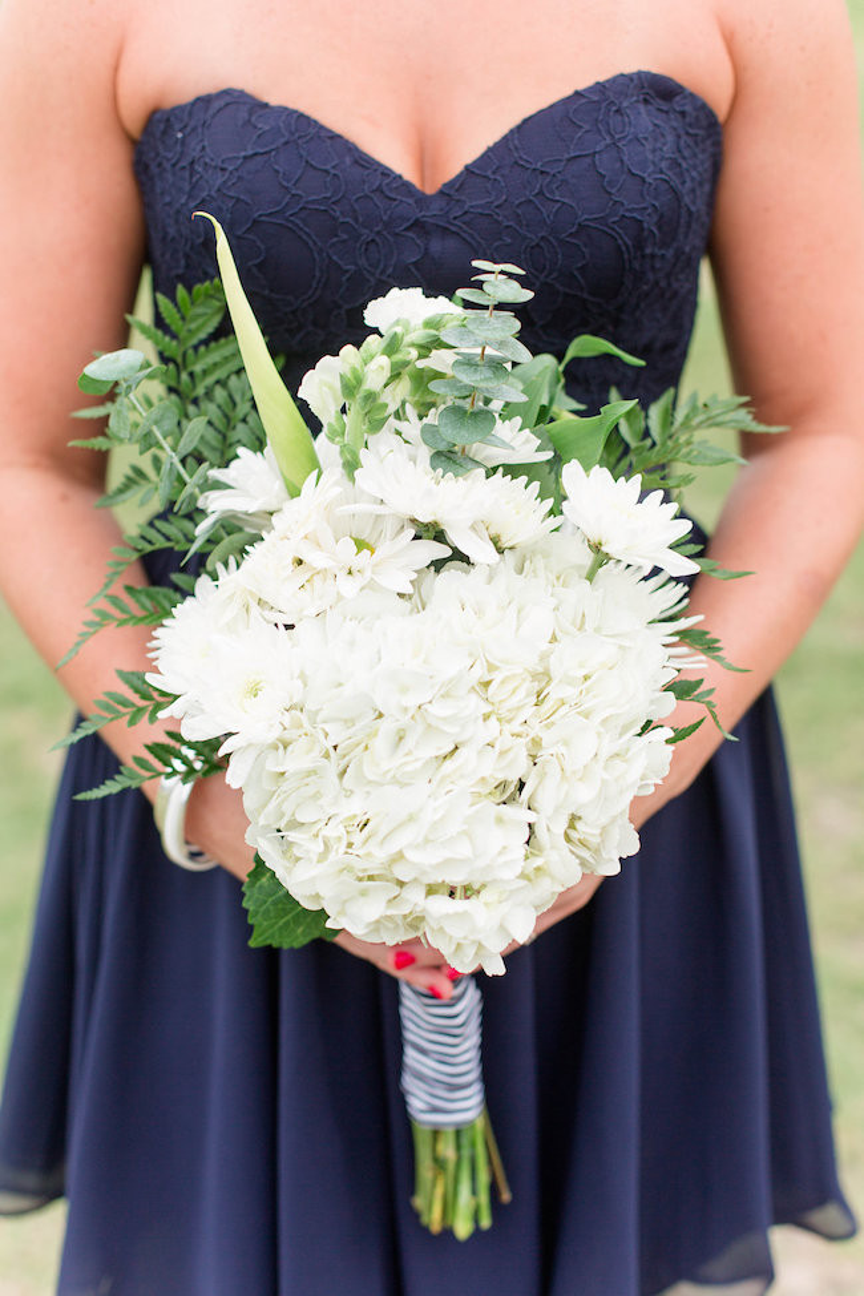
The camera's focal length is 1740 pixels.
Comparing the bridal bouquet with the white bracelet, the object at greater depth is the white bracelet.
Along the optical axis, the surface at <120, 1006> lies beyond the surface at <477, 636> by 289 millimetres.
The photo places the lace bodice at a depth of 917 millimetres.
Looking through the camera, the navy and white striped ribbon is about 940 millimetres away.
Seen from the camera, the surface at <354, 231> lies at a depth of 915 millimetres.
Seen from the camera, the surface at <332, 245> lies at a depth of 918 millimetres.
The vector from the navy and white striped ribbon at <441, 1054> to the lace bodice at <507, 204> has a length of 456 millimetres.
